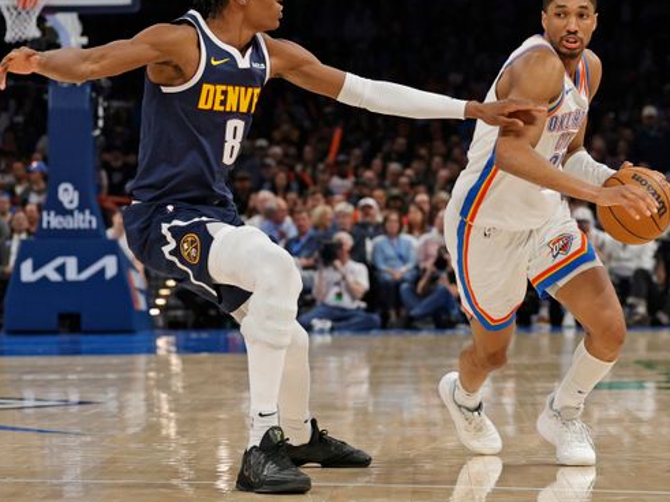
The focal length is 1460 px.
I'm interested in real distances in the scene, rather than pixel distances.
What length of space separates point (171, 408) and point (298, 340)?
7.48 feet

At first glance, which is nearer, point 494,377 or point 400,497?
point 400,497

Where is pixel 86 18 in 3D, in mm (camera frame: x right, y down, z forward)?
(-3835, -3598, 22660)

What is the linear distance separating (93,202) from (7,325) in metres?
1.43

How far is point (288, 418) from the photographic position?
552 cm

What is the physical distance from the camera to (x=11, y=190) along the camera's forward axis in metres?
16.5

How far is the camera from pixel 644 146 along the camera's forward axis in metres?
18.1

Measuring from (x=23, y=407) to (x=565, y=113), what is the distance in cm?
346

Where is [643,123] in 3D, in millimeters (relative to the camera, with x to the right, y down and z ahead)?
(3981, -1647, 18619)

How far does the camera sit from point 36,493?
4915 millimetres

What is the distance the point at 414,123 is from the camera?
64.9ft

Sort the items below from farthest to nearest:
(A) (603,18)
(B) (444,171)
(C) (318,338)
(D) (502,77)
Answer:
(A) (603,18), (B) (444,171), (C) (318,338), (D) (502,77)

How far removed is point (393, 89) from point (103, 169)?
12980 mm

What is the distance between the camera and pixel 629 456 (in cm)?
564

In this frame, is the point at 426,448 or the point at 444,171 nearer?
the point at 426,448

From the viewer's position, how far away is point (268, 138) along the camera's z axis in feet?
67.1

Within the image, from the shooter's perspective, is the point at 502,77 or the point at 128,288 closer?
the point at 502,77

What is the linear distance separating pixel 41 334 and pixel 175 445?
8.04 meters

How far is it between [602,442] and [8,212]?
10.7 metres

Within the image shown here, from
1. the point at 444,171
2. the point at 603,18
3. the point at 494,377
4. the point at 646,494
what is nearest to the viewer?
the point at 646,494

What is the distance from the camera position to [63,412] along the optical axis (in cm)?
737

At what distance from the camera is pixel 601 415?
6972 mm

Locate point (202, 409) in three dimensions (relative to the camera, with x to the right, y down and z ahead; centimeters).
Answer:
(-66, 80, 740)
